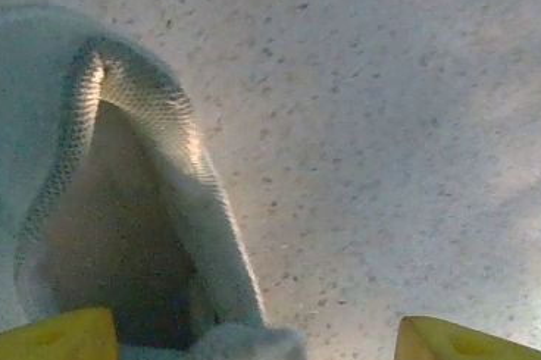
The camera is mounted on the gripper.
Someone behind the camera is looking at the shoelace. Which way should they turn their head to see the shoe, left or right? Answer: left
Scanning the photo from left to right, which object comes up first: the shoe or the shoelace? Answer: the shoe
